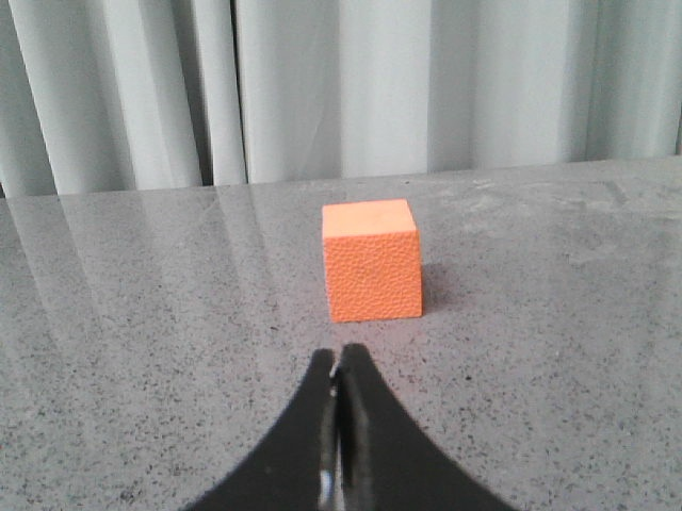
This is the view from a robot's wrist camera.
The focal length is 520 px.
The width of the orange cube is 0.06 m.
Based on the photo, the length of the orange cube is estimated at 0.08 m.
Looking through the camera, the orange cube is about 0.31 m away.
